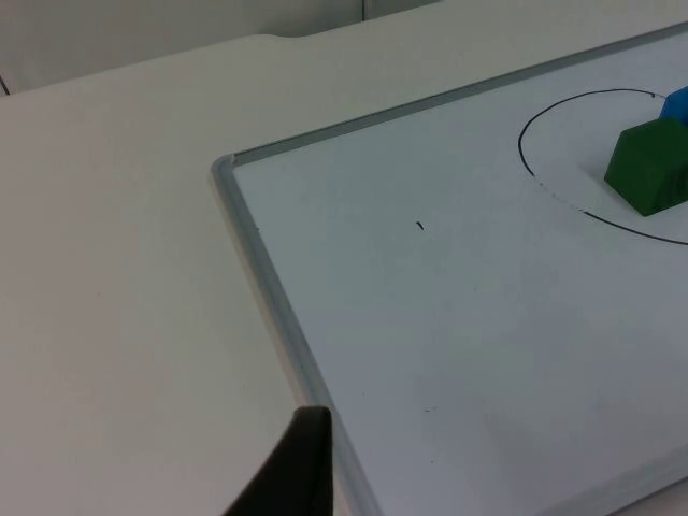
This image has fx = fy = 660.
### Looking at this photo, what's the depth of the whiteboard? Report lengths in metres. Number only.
0.457

